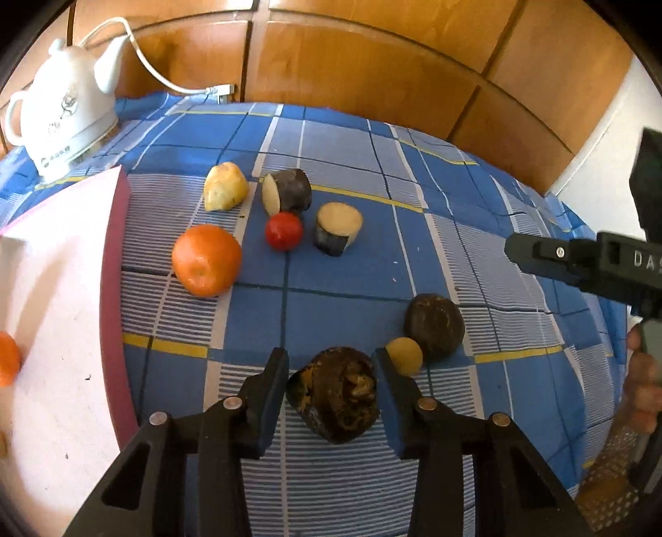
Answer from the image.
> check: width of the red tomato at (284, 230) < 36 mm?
Yep
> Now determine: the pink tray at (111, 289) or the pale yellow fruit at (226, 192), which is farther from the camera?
The pale yellow fruit
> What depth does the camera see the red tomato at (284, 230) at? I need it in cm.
16.3 cm
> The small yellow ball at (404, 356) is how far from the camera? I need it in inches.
5.3 in
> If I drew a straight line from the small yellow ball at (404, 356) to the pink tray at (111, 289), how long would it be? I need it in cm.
17.5 cm
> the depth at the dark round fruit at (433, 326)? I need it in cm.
14.8 cm
